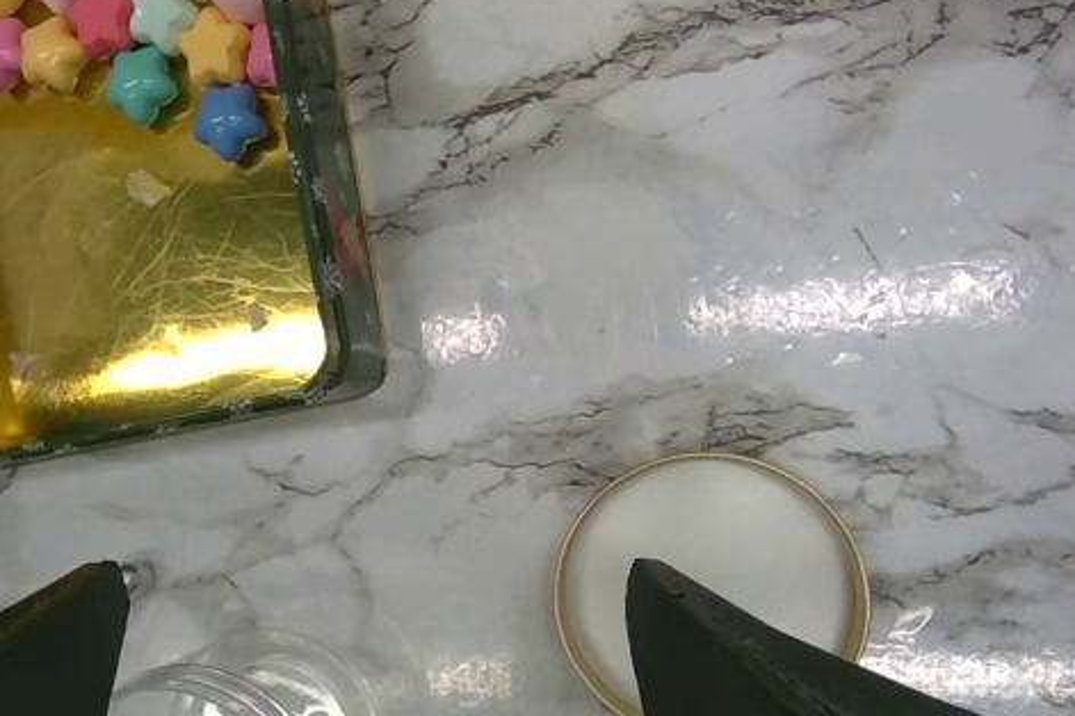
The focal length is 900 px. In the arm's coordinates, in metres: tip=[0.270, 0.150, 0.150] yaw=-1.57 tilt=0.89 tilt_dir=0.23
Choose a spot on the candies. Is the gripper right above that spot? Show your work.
Candies: pixel (108, 17)
Going straight down, the gripper lands at: (508, 521)
Offset right in the image ≈ -0.121 m
Offset up in the image ≈ 0.162 m
Image right, in the arm's axes = (cos(yaw), sin(yaw)) = (cos(-1.57), sin(-1.57)) = (0.001, -1.000)
Image up, in the arm's axes = (-sin(yaw), cos(yaw)) = (1.000, 0.001)
Move = offset right × image right + offset up × image up = -0.121 × (0.001, -1.000) + 0.162 × (1.000, 0.001) = (0.162, 0.121) m
New position = tip + move = (0.270, 0.150) + (0.162, 0.121) = (0.432, 0.271) m
Distance to move = √(0.162² + 0.121²) = 0.202 m
Lined up (within 0.02 m)? 0.202 ≥ 0.02, so no
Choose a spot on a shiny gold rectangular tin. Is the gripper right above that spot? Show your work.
Shiny gold rectangular tin: pixel (108, 256)
Going straight down, the gripper lands at: (508, 521)
Offset right in the image ≈ -0.134 m
Offset up in the image ≈ 0.090 m
Image right, in the arm's axes = (cos(yaw), sin(yaw)) = (cos(-1.57), sin(-1.57)) = (0.001, -1.000)
Image up, in the arm's axes = (-sin(yaw), cos(yaw)) = (1.000, 0.001)
Move = offset right × image right + offset up × image up = -0.134 × (0.001, -1.000) + 0.090 × (1.000, 0.001) = (0.090, 0.134) m
New position = tip + move = (0.270, 0.150) + (0.090, 0.134) = (0.360, 0.284) m
Distance to move = √(0.090² + 0.134²) = 0.161 m
Lined up (within 0.02 m)? 0.161 ≥ 0.02, so no
